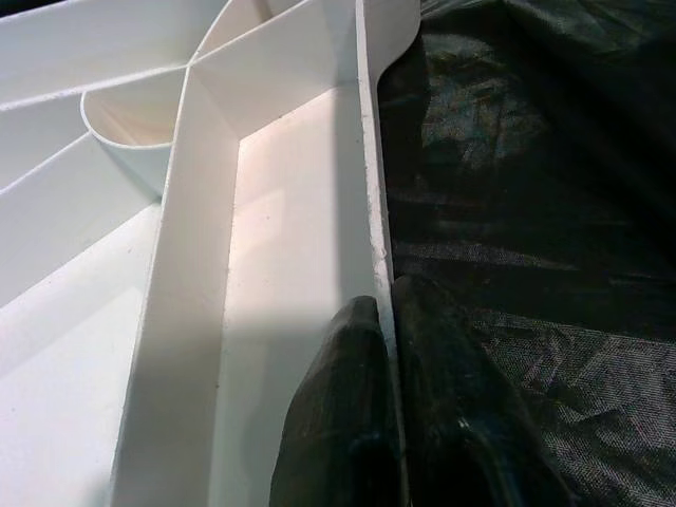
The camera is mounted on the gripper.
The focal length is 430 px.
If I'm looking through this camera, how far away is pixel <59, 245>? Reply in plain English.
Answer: Roughly 18.9cm from the viewpoint.
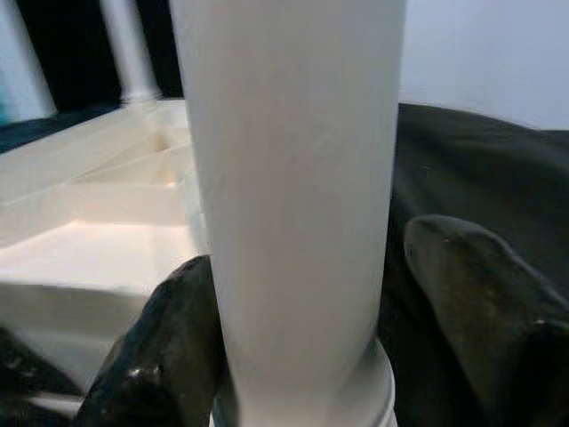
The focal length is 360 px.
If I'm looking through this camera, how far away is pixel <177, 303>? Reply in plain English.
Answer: Roughly 6.8cm from the viewpoint.
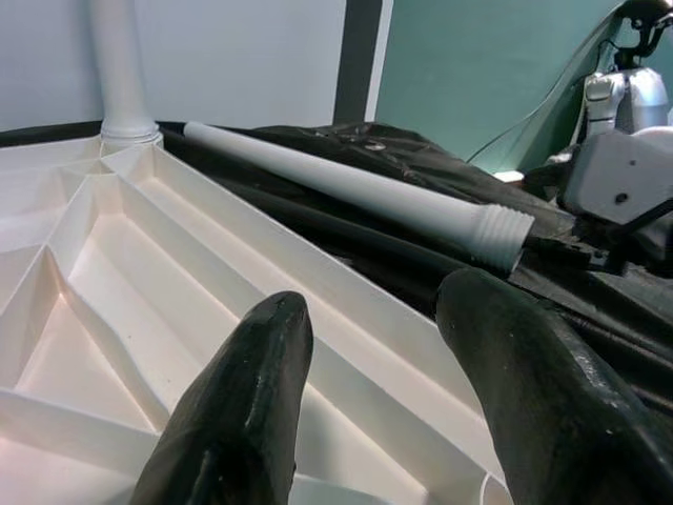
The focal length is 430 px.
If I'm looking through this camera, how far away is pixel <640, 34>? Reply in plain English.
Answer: Roughly 91.9cm from the viewpoint.
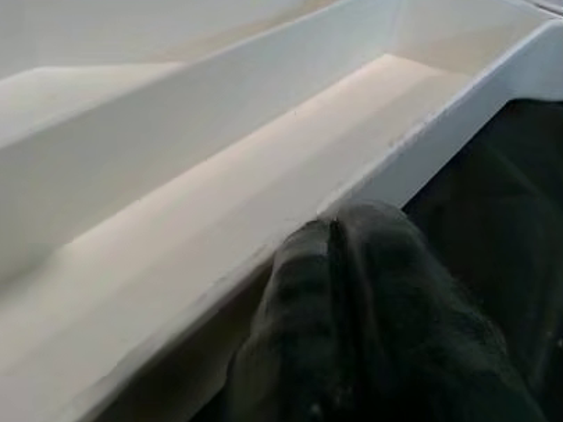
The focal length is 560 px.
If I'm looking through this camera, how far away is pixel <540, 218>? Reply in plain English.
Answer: Roughly 14.6cm from the viewpoint.
